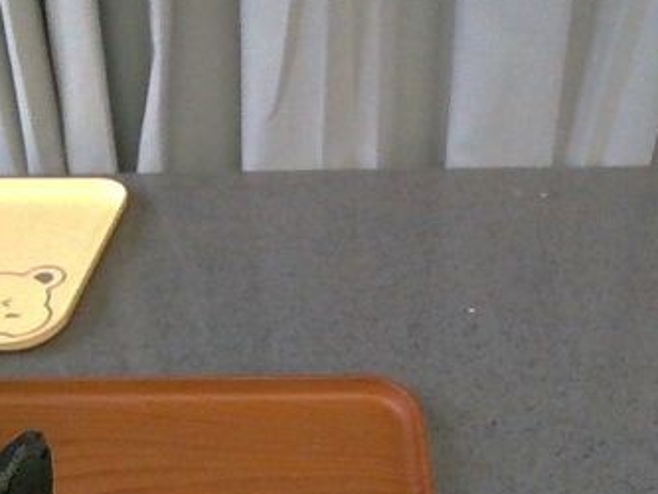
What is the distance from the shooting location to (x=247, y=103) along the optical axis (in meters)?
0.677

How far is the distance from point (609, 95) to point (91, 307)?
17.59 inches

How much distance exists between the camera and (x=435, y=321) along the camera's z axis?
1.730ft

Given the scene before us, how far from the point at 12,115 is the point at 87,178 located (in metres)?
0.090

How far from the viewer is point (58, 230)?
629mm

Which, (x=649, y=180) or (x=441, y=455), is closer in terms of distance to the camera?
(x=441, y=455)

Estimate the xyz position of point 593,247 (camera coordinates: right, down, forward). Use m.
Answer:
(0.203, 0.001, 0.607)

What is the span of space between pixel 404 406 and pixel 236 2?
1.234 feet

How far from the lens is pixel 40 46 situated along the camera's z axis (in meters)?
0.657

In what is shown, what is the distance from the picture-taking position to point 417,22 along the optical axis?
2.170ft

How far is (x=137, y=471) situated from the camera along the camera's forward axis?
41.0 cm

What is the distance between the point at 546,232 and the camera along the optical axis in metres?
0.625

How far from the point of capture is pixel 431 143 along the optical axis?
2.372 ft

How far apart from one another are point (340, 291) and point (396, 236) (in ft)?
0.297

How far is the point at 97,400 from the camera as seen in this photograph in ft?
1.505

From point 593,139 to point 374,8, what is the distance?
0.726 ft

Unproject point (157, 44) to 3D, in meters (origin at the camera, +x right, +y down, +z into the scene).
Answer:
(-0.141, -0.166, 0.648)

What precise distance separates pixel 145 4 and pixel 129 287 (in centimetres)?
24.3

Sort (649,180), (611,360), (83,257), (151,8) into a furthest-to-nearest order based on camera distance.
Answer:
(649,180) → (151,8) → (83,257) → (611,360)

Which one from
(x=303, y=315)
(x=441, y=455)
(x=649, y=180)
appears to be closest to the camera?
(x=441, y=455)

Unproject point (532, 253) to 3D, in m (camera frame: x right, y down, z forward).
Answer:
(0.154, 0.006, 0.599)

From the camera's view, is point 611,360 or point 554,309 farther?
point 554,309

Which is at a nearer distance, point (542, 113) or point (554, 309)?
point (554, 309)
